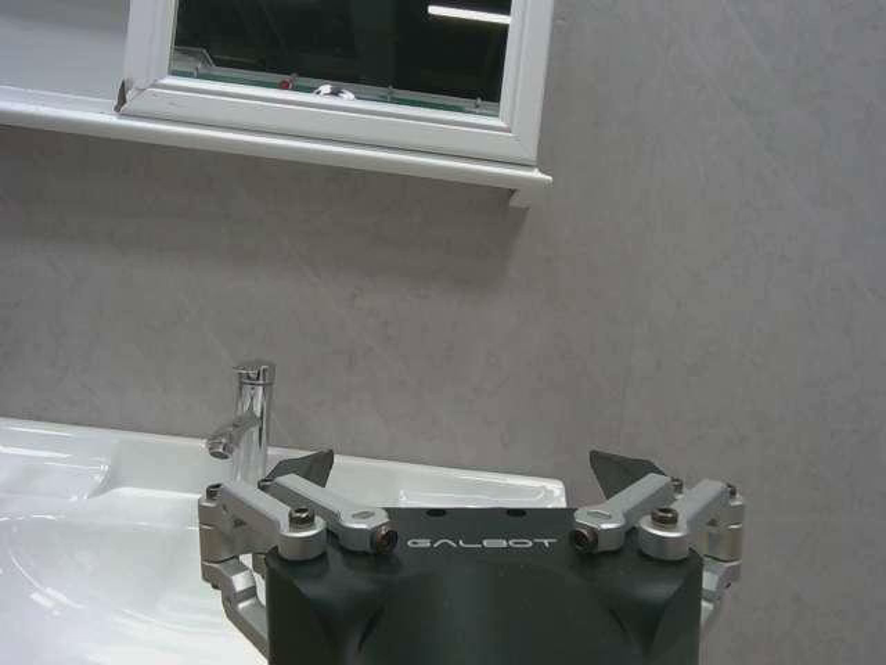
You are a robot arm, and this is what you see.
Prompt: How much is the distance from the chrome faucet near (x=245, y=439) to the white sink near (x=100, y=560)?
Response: around 20 centimeters

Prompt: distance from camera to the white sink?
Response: around 60 centimeters

